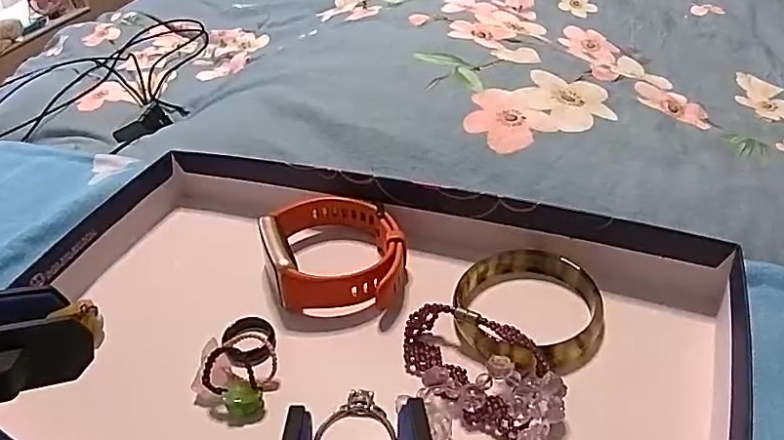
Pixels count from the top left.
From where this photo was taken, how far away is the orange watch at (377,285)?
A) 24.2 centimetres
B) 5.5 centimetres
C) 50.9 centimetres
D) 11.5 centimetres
A) 24.2 centimetres
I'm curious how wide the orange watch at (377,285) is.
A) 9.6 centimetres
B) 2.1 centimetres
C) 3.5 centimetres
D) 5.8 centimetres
D) 5.8 centimetres
